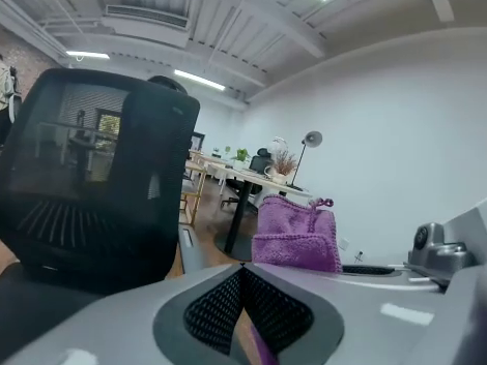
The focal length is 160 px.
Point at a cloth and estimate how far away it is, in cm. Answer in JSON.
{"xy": [295, 234], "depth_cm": 10.8}
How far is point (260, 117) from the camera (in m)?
3.384
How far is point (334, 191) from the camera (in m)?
1.561
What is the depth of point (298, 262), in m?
0.098
